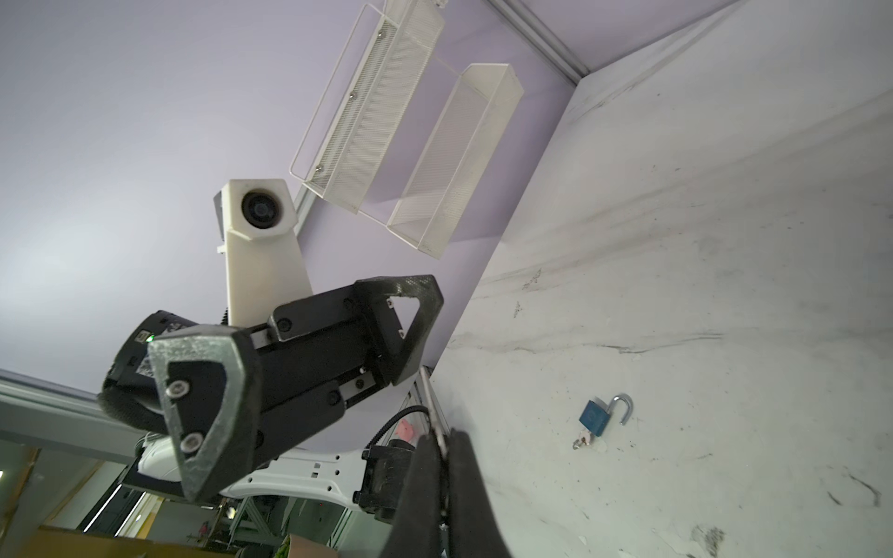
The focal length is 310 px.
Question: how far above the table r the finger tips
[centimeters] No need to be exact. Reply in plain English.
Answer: The drop is 27 centimeters.

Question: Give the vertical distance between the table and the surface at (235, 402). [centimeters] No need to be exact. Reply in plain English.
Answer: Its height is 32 centimeters.

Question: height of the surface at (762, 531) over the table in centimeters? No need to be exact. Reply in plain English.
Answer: Its height is 0 centimeters.

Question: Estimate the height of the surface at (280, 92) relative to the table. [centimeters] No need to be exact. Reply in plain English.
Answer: Its height is 50 centimeters.

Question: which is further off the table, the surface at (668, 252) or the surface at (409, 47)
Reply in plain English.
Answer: It's the surface at (409, 47).

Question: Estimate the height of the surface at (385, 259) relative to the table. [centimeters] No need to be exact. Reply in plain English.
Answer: Its height is 20 centimeters.

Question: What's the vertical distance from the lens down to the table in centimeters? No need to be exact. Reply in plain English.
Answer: It's 32 centimeters up.

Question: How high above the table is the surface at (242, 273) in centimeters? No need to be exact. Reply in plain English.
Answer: It's 35 centimeters up.

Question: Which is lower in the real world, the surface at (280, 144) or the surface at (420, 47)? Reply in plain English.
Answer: The surface at (420, 47) is lower.

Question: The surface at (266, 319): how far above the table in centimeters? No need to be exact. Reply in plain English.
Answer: It's 33 centimeters up.

